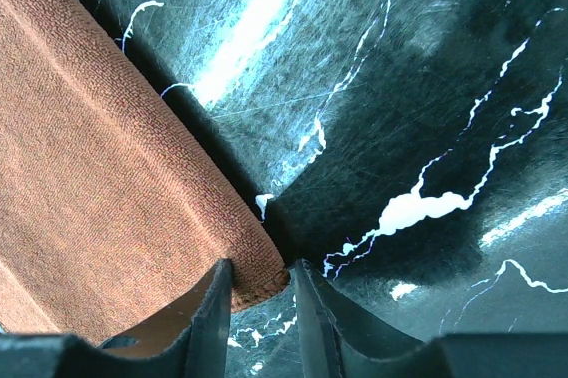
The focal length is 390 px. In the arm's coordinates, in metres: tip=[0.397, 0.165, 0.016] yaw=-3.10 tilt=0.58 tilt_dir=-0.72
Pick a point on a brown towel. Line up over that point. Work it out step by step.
Brown towel: pixel (88, 210)
Where the gripper would land: (262, 268)
Offset right in the picture ~ -0.092 m
Offset up in the picture ~ 0.005 m
Picture right, in the arm's axes = (cos(yaw), sin(yaw)) = (cos(-3.10), sin(-3.10)) = (-0.999, -0.042)
Picture up, in the arm's axes = (-sin(yaw), cos(yaw)) = (0.042, -0.999)
Move = offset right * picture right + offset up * picture up = -0.092 * (-0.999, -0.042) + 0.005 * (0.042, -0.999) = (0.092, -0.001) m
Target = tip + move = (0.397, 0.165) + (0.092, -0.001) = (0.489, 0.164) m
Distance to move = sqrt(0.092**2 + (-0.001)**2) = 0.092 m
Lined up already (within 0.02 m)? 0.092 >= 0.02, so no
